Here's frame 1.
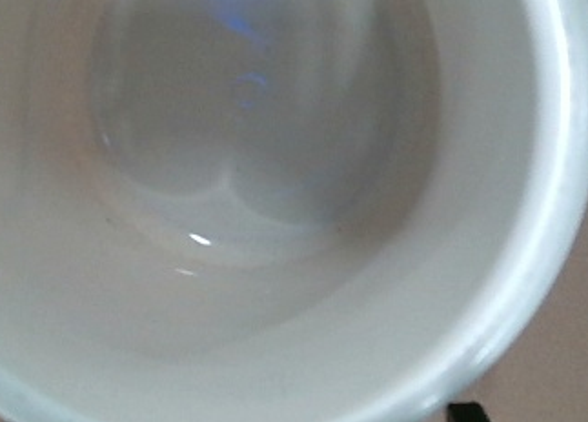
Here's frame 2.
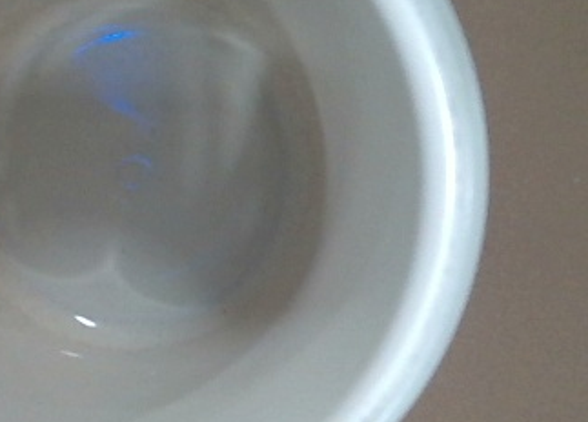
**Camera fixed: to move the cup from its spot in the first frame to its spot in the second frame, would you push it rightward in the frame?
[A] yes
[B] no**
B

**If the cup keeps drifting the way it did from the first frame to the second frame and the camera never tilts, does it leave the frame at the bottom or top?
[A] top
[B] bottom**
B

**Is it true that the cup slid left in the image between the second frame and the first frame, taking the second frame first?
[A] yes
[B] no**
B

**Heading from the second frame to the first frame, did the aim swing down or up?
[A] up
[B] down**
B

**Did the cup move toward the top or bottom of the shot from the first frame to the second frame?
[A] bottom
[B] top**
A

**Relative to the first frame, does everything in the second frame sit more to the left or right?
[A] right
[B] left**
B

